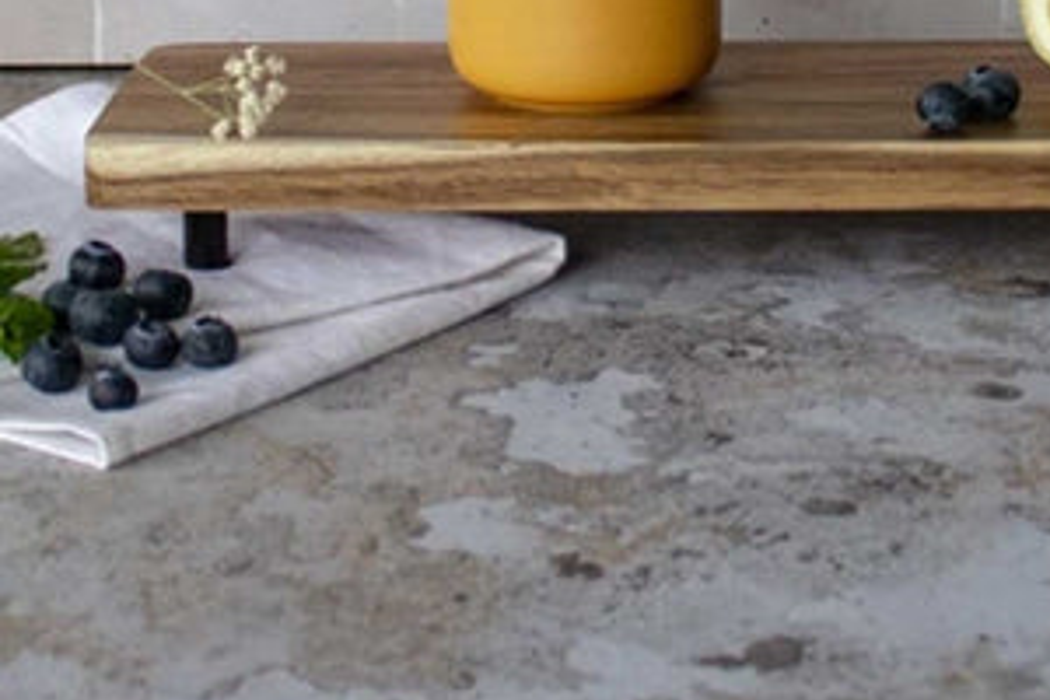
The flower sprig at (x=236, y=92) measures 1 inch across.
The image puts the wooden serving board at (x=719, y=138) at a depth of 42 inches.
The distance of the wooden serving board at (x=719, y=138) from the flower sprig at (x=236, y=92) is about 5 inches.
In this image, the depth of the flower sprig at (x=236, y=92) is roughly 43 inches.
